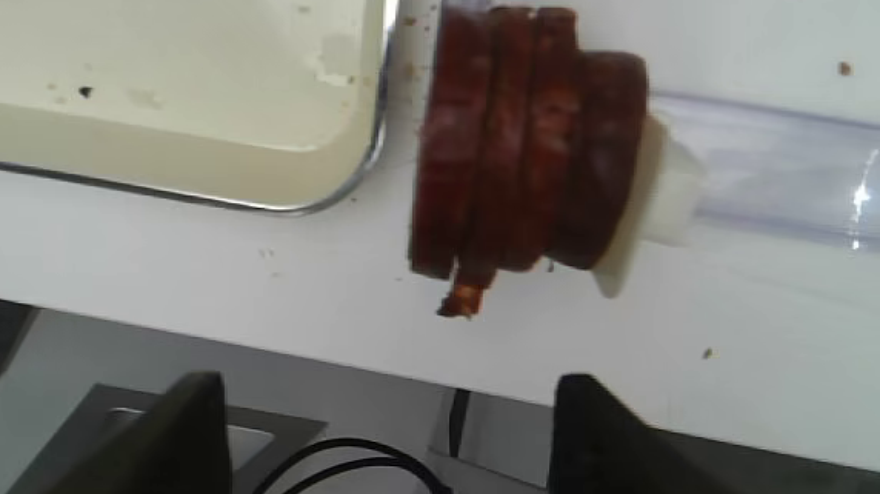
How far forward of the tool tip is the cream-white rectangular tray at (174, 36), along the tool axis in millimetres? A rough figure will do.
=> About 118 millimeters.
Please say if the cream-white rectangular tray at (174, 36) is on the left or right of the tool.
=> Left.
Check the wrist cam and decide if the hand goes up or down to aim at the cream-white rectangular tray at (174, 36).
=> Up.
